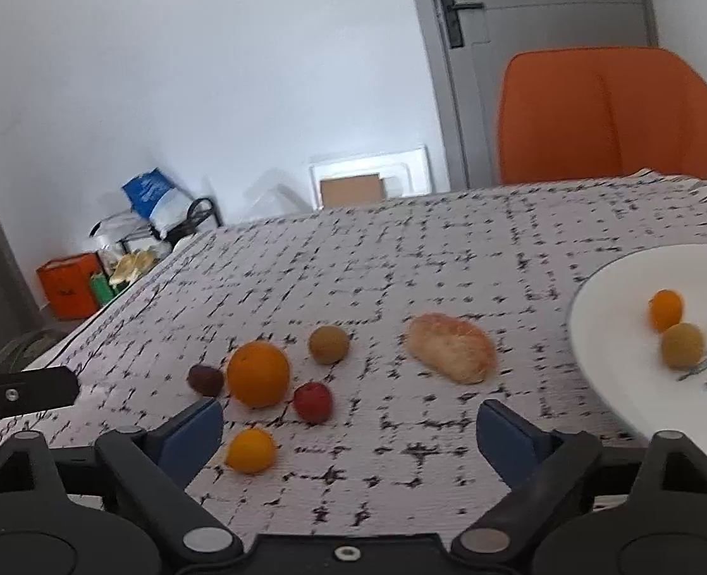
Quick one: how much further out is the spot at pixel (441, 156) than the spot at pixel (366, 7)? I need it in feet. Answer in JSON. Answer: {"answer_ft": 0.7}
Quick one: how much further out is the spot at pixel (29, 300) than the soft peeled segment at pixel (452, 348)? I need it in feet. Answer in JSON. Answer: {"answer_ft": 6.8}
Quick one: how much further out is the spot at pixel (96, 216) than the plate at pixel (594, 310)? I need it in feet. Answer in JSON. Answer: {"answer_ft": 6.3}
